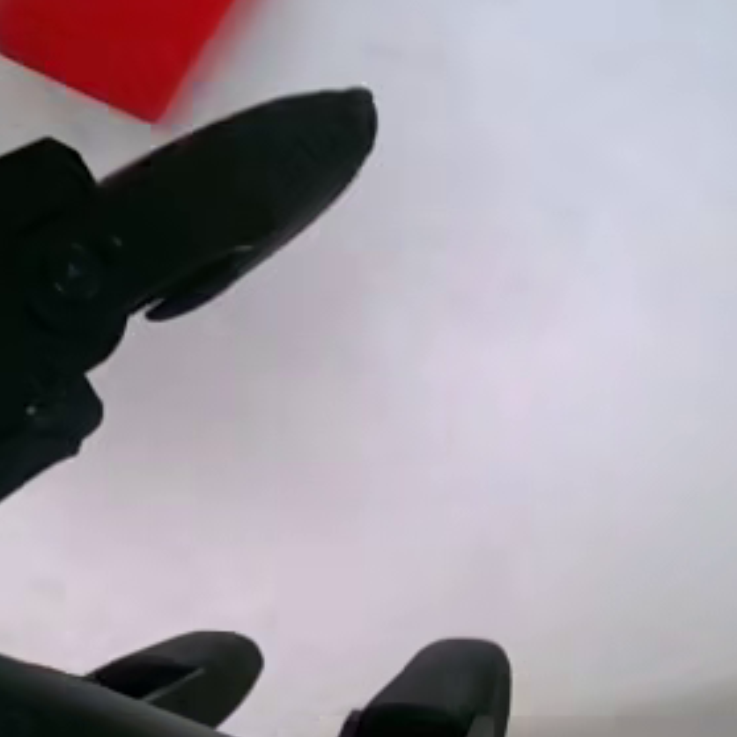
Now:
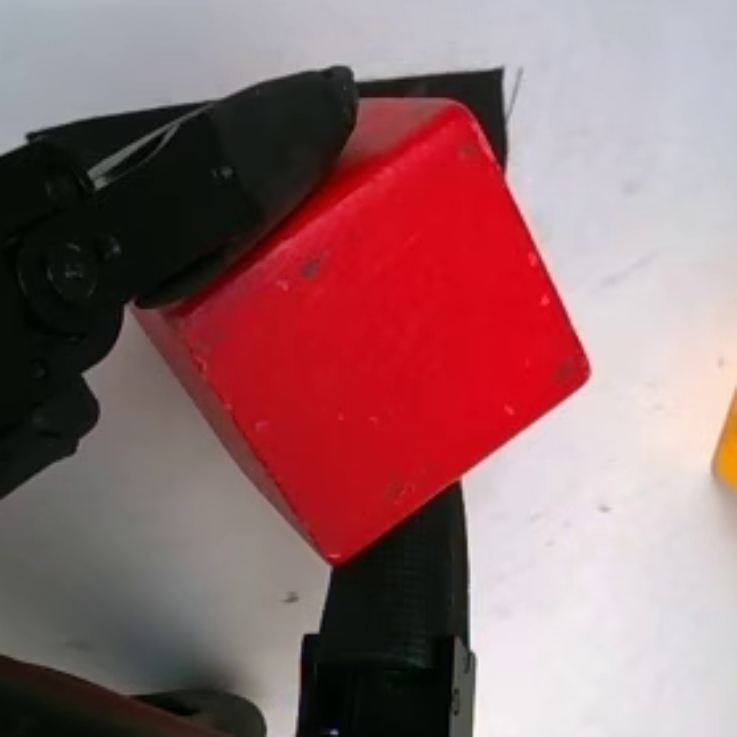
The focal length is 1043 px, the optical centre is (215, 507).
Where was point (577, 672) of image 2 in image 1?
out of view
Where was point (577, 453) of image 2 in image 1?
out of view
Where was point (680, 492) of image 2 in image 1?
out of view
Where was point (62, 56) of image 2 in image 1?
out of view
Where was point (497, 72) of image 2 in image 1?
out of view
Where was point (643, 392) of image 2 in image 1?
out of view
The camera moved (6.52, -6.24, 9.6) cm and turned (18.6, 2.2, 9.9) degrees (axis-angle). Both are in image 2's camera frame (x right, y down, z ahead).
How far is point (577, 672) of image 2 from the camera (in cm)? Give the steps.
In image 1: out of view, so can't triangulate
Depth by eye ≈ 29.4 cm
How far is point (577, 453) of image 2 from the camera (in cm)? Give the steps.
In image 1: out of view, so can't triangulate
Depth by eye ≈ 24.6 cm
